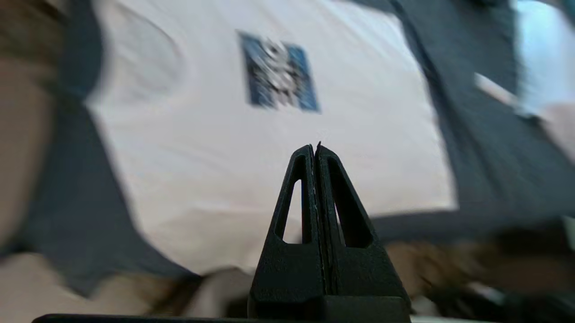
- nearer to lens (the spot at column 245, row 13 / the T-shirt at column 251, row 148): The T-shirt at column 251, row 148
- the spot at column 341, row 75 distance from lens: 59.7 cm
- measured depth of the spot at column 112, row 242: 37.4 cm
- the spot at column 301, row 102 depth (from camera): 51.9 cm
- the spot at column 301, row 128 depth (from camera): 49.8 cm
